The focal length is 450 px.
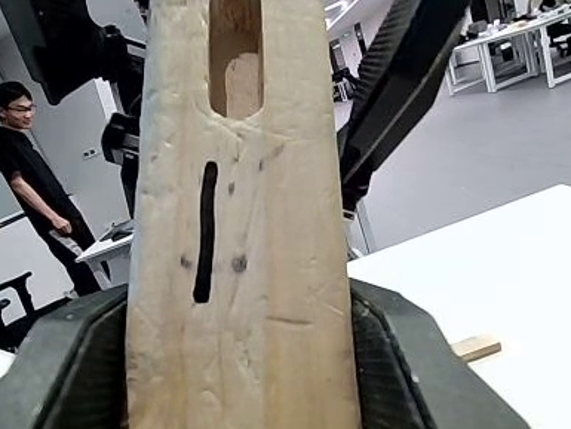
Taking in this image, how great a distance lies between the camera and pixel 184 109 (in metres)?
0.09

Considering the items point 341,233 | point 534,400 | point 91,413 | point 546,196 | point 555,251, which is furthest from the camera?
point 546,196

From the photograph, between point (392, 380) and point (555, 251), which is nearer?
point (392, 380)

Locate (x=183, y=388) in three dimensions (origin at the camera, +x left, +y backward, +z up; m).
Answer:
(0.017, -0.069, -0.028)

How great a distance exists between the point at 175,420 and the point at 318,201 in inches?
1.76

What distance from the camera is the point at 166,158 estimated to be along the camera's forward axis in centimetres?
8.3

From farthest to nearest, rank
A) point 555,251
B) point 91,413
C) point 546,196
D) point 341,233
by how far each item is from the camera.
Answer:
point 546,196, point 555,251, point 341,233, point 91,413

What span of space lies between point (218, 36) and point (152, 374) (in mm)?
69

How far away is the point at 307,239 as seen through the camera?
8.0 centimetres

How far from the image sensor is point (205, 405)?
6.9cm

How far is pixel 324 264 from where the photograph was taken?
0.258ft

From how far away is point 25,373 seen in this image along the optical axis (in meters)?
0.06

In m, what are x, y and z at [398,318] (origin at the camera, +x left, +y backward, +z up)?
(-0.017, -0.072, -0.016)

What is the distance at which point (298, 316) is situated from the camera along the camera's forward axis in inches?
2.96

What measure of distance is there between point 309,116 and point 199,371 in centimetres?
5.1

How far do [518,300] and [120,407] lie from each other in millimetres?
590

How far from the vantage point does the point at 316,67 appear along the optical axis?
3.68 inches

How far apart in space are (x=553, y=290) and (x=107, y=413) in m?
0.61

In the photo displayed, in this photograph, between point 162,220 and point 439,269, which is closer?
point 162,220

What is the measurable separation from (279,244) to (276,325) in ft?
0.05

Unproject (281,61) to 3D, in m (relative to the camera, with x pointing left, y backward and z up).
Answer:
(0.001, -0.093, 0.029)

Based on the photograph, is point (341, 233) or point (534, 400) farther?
point (534, 400)

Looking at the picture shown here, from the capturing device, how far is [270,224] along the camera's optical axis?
0.264 feet
